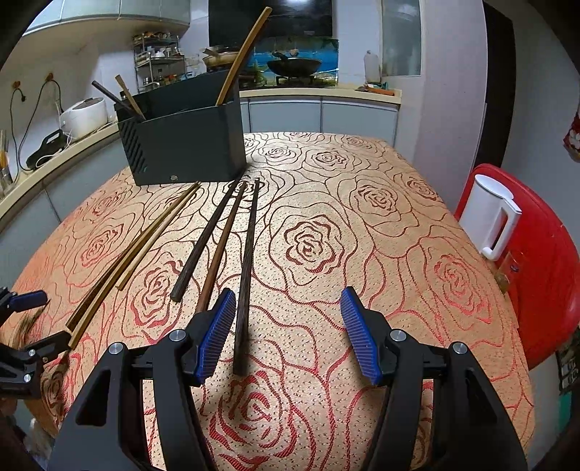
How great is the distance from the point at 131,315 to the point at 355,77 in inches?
66.64

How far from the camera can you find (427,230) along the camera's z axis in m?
0.213

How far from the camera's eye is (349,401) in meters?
0.098

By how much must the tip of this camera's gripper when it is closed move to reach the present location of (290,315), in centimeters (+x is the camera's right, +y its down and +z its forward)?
(0.1, 1.7, 1.7)

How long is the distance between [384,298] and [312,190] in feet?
0.560

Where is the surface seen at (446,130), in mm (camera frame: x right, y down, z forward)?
(622, -422, 640)

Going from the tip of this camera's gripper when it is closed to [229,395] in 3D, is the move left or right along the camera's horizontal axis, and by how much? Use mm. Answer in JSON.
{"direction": "left", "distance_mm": 35}

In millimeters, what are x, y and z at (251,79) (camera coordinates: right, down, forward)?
(-249, -1055, 1207)

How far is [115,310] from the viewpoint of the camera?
14.0cm

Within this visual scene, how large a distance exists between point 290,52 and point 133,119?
1.171 m

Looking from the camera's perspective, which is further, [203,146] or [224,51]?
[224,51]

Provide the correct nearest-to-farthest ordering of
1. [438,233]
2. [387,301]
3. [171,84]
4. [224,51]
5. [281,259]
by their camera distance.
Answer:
[387,301], [281,259], [438,233], [171,84], [224,51]

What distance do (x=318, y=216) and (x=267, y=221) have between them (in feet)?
0.177

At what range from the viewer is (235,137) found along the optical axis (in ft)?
0.973

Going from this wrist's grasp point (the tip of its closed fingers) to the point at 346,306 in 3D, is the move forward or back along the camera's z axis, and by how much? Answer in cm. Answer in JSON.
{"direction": "back", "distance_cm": 1.8}

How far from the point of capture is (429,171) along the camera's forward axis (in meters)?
0.771

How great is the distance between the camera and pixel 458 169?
0.721m

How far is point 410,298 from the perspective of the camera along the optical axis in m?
0.150

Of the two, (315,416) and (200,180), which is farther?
(200,180)

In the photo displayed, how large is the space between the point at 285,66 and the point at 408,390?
1317 mm

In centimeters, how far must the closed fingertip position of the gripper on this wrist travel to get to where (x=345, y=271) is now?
6.5

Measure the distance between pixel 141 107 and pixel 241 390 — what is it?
0.393 meters

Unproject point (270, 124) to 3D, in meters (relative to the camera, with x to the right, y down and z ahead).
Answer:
(-0.089, -0.575, 1.026)

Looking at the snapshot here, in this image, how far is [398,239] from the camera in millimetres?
204

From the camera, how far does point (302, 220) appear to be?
23.0 cm

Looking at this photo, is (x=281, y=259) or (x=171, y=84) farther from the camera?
(x=171, y=84)

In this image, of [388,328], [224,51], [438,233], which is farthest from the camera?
[224,51]
